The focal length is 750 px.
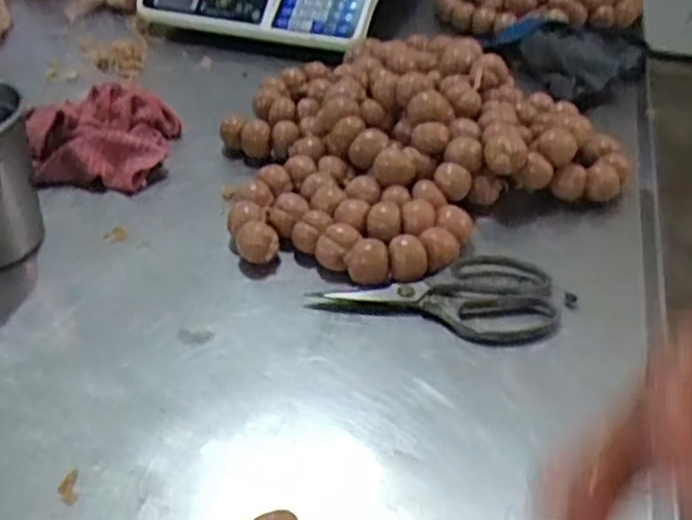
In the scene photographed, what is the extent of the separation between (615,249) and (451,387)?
23.7 centimetres

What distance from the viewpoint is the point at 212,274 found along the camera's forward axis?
0.655m

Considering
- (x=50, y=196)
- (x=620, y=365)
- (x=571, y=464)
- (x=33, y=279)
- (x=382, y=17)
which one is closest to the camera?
(x=571, y=464)

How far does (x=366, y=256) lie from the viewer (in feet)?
2.066

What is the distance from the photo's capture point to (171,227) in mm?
705

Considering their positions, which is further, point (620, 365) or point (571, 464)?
point (620, 365)

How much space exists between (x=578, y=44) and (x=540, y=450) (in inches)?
23.24

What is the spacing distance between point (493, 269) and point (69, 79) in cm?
56.6

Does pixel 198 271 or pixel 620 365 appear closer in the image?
pixel 620 365

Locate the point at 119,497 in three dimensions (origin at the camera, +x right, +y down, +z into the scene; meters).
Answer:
(-0.146, 0.153, 0.487)

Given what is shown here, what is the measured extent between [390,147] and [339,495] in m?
0.339

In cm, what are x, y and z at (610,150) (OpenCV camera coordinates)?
(27.0, -11.2, 76.8)

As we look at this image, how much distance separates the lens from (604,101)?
92.5cm

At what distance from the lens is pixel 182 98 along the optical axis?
941 mm

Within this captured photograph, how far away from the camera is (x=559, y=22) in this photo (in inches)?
39.23

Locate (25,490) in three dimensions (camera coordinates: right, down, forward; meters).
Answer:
(-0.207, 0.149, 0.489)

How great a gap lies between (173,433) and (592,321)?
340mm

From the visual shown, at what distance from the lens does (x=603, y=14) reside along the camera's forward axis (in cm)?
104.5

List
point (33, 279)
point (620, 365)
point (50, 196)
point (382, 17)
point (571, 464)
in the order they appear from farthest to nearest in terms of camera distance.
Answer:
point (382, 17) > point (50, 196) > point (33, 279) > point (620, 365) > point (571, 464)

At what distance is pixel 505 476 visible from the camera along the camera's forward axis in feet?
1.644

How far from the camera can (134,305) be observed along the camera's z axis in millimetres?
625

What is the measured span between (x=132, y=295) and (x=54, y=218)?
0.452 ft
